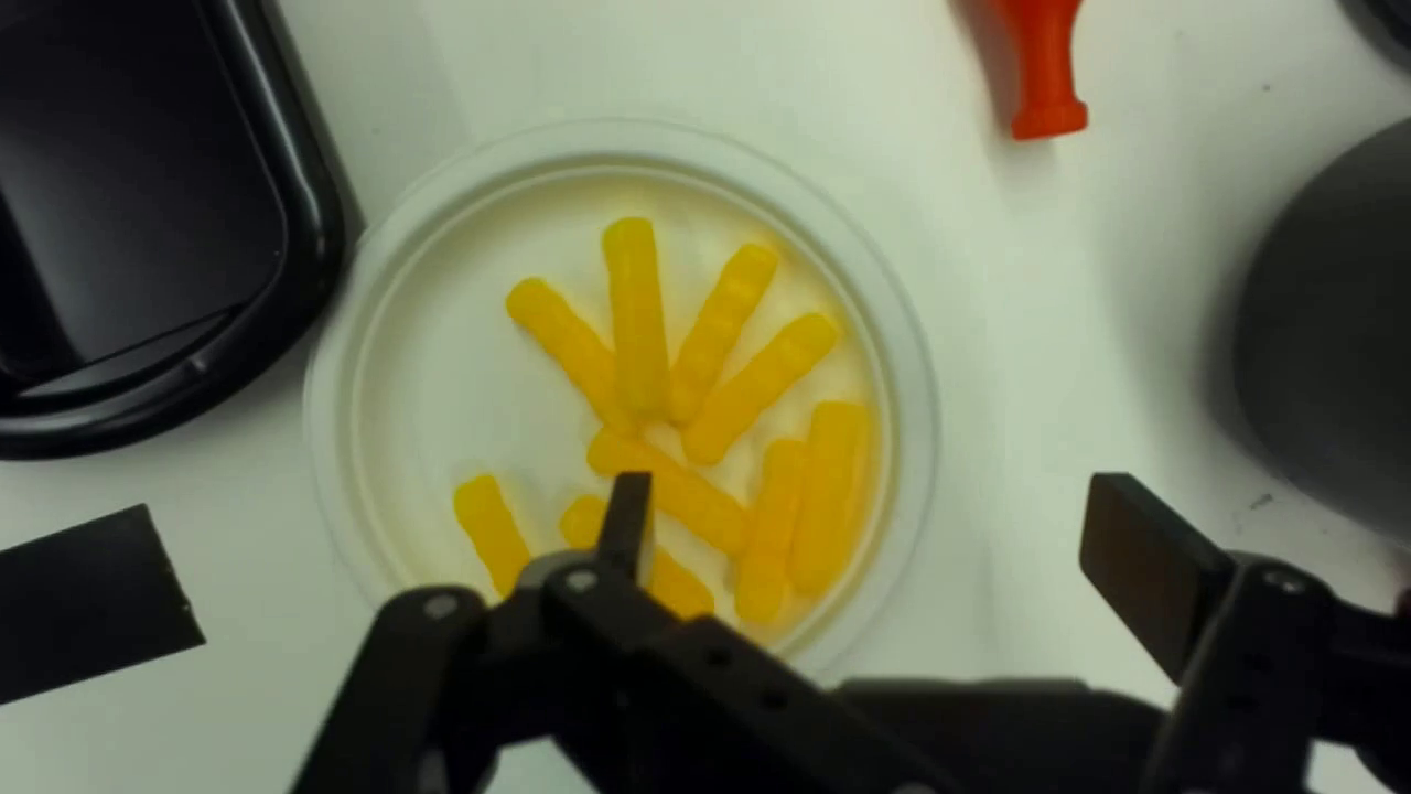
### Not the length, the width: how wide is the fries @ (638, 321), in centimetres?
My estimate is 1.4 centimetres.

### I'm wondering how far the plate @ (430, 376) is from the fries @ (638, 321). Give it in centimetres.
It's about 6.7 centimetres.

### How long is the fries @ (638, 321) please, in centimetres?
Maybe 5.4 centimetres.

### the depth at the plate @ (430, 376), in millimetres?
Looks like 238 millimetres.

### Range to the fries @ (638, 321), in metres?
Approximately 0.220 metres.

